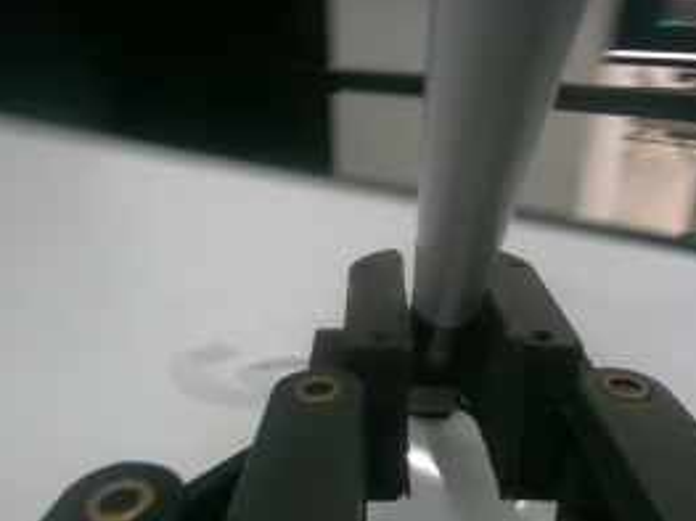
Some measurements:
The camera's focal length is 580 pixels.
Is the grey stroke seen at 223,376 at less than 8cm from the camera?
No
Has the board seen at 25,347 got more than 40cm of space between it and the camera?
No
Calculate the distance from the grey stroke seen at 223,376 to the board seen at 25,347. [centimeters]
7.4cm
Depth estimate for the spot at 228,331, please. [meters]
0.155m
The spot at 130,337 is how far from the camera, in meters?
0.167m
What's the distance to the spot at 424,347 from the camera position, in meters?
0.093m
